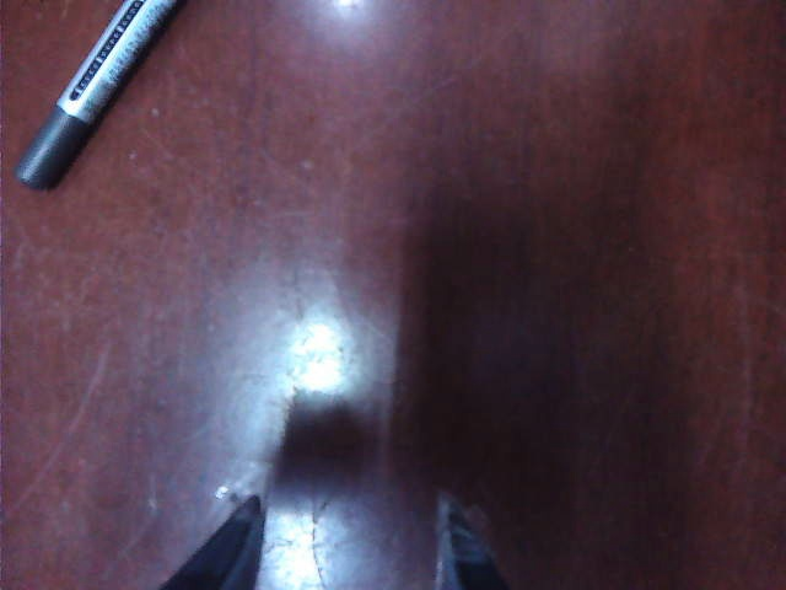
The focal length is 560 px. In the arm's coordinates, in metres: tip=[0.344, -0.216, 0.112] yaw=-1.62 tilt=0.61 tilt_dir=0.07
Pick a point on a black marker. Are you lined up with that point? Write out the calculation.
Black marker: pixel (140, 19)
Going straight down, the gripper lands at: (388, 453)
Error right in the picture ≈ -0.071 m
Error up in the picture ≈ 0.119 m
Picture right, in the arm's axes = (cos(yaw), sin(yaw)) = (cos(-1.62), sin(-1.62)) = (-0.049, -0.999)
Picture up, in the arm's axes = (-sin(yaw), cos(yaw)) = (0.999, -0.049)
Move = error right × picture right + error up × picture up = -0.071 × (-0.049, -0.999) + 0.119 × (0.999, -0.049) = (0.122, 0.065) m
Target = tip + move = (0.344, -0.216) + (0.122, 0.065) = (0.466, -0.151) m
Length of the move = √(0.122² + 0.065²) = 0.138 m
Lined up (within 0.02 m)? 0.138 ≥ 0.02, so no
